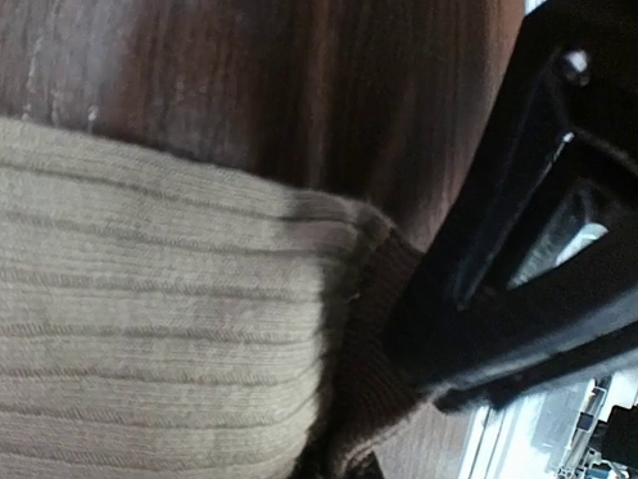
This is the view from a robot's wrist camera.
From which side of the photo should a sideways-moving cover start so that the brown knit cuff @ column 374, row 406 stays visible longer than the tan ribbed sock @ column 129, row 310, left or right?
left
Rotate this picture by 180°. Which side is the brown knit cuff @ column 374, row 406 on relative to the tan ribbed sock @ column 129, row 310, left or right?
left
